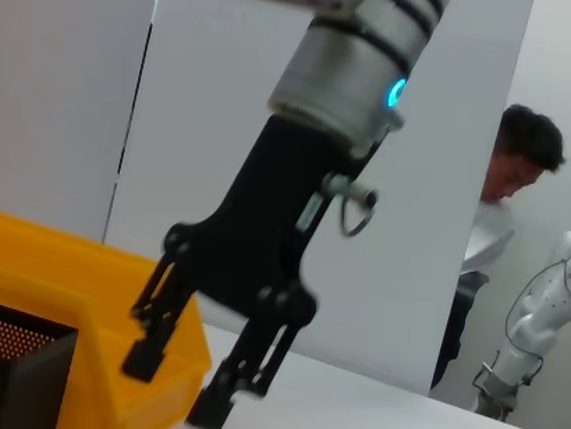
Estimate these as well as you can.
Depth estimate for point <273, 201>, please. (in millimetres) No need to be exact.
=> 418 mm
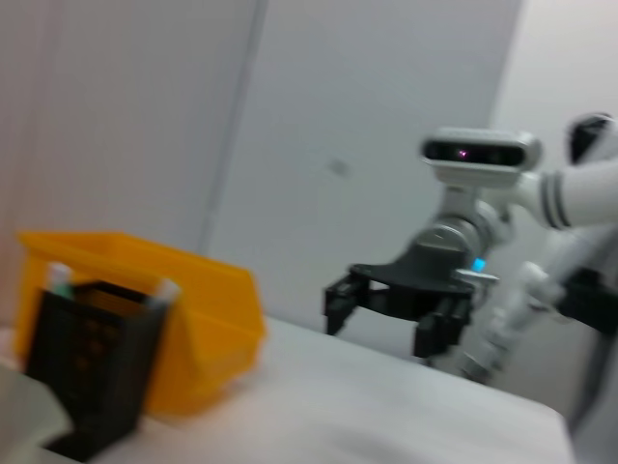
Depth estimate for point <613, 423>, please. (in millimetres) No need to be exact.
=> 1901 mm
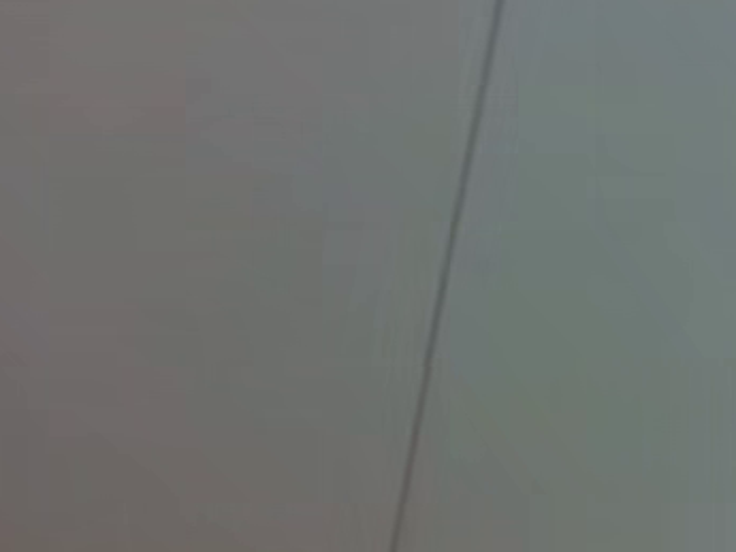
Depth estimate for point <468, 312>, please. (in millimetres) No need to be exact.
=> 419 mm
